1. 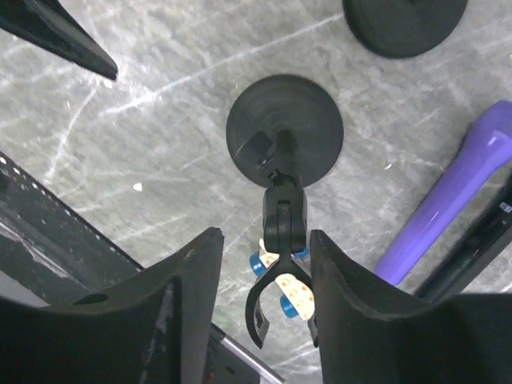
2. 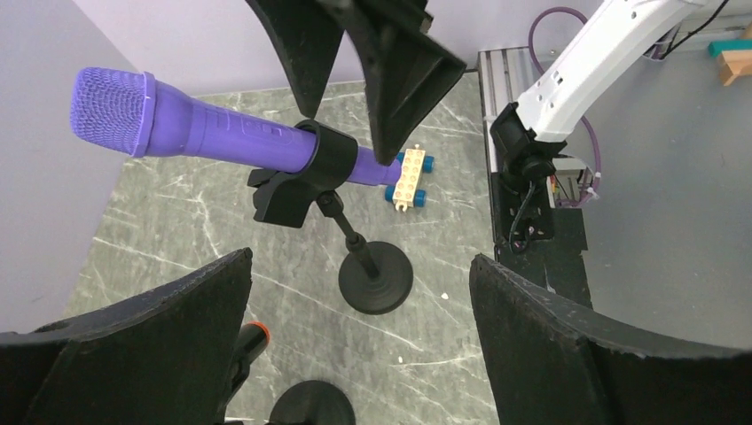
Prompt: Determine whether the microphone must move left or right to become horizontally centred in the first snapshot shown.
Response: left

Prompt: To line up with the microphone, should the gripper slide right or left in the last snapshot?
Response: left

